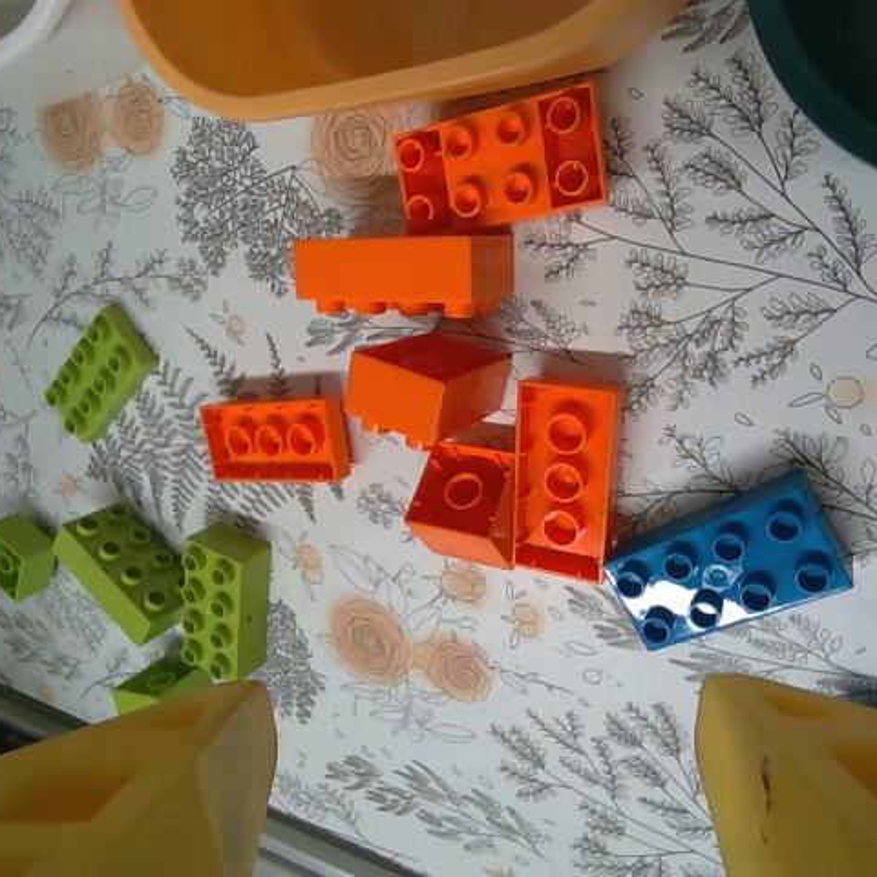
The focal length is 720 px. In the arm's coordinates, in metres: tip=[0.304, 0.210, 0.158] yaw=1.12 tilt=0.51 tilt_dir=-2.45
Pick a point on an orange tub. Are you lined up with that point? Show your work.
Orange tub: pixel (382, 55)
Going straight down, the gripper lands at: (692, 452)
Offset right in the picture ≈ -0.098 m
Offset up in the picture ≈ 0.122 m
Picture right, in the arm's axes = (cos(yaw), sin(yaw)) = (cos(1.12), sin(1.12)) = (0.436, 0.900)
Picture up, in the arm's axes = (-sin(yaw), cos(yaw)) = (-0.900, 0.436)
Move = offset right × picture right + offset up × picture up = -0.098 × (0.436, 0.900) + 0.122 × (-0.900, 0.436) = (-0.153, -0.035) m
Target = tip + move = (0.304, 0.210) + (-0.153, -0.035) = (0.151, 0.175) m
Distance to move = √((-0.153)² + (-0.035)²) = 0.157 m
Lined up (within 0.02 m)? 0.157 ≥ 0.02, so no
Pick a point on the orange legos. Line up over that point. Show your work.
Orange legos: pixel (567, 479)
Going straight down, the gripper lands at: (692, 452)
Offset right in the picture ≈ -0.038 m
Offset up in the picture ≈ -0.011 m
Picture right, in the arm's axes = (cos(yaw), sin(yaw)) = (cos(1.12), sin(1.12)) = (0.436, 0.900)
Picture up, in the arm's axes = (-sin(yaw), cos(yaw)) = (-0.900, 0.436)
Move = offset right × picture right + offset up × picture up = -0.038 × (0.436, 0.900) + (-0.011) × (-0.900, 0.436) = (-0.007, -0.039) m
Target = tip + move = (0.304, 0.210) + (-0.007, -0.039) = (0.297, 0.171) m
Distance to move = √((-0.007)² + (-0.039)²) = 0.040 m
Lined up before moving (within 0.02 m)? 0.040 ≥ 0.02, so no
